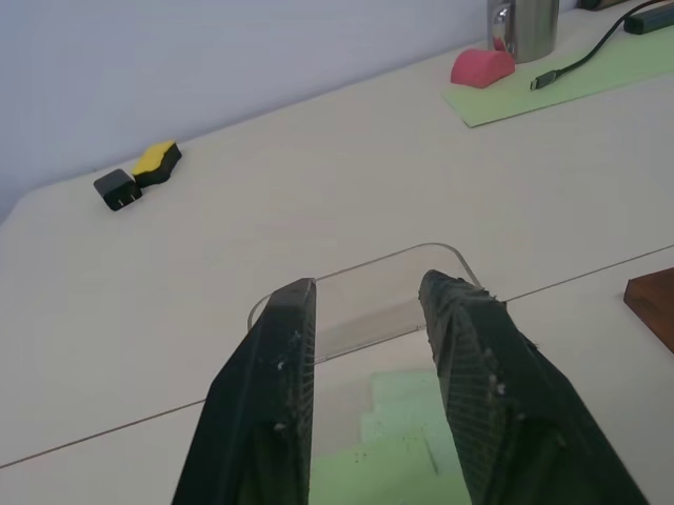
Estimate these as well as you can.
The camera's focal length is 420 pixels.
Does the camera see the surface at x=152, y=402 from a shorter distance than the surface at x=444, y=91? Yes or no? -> Yes
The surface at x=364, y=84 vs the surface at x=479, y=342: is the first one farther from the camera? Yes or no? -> Yes
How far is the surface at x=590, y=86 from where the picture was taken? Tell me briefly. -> The surface at x=590, y=86 sits about 37.7 centimeters away.
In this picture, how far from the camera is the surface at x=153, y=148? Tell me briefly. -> Maybe 49.9 centimeters.
